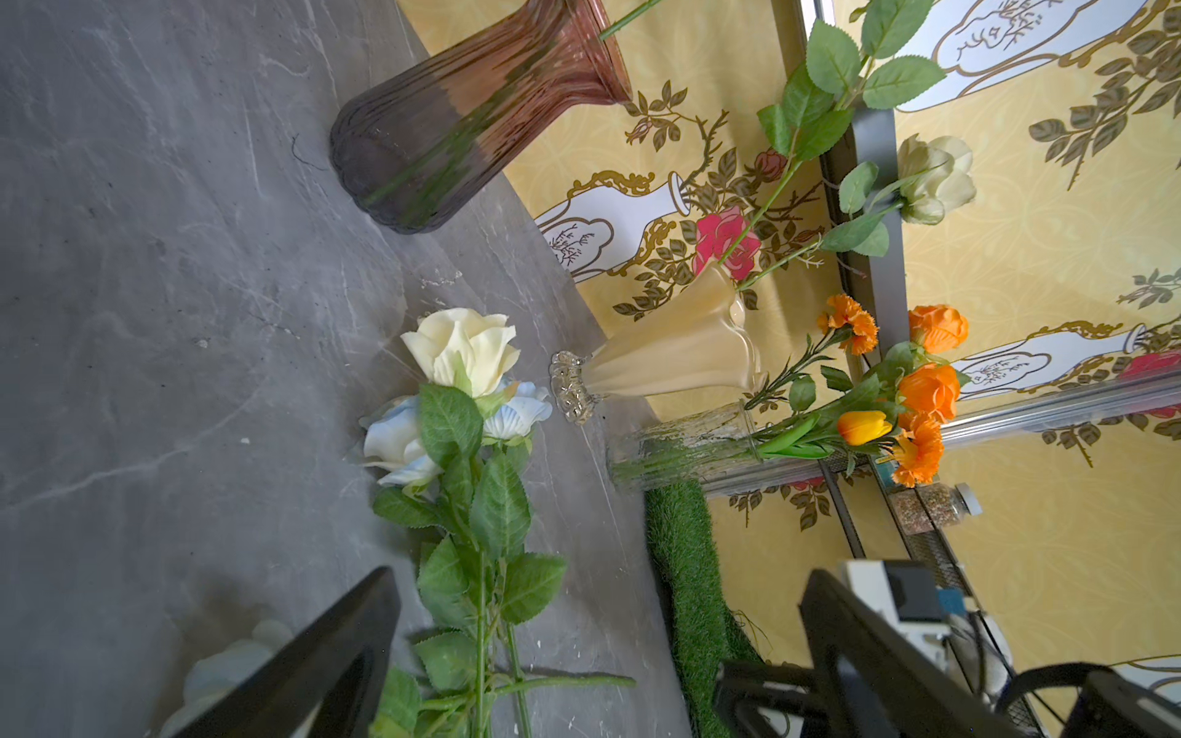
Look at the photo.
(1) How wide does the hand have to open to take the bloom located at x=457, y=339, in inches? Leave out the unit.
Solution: 2.4
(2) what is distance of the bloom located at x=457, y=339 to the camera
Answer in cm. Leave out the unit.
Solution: 27.2
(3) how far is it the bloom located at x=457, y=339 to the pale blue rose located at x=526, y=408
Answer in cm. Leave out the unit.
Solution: 8.8
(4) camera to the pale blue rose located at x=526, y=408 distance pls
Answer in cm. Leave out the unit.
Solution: 33.5
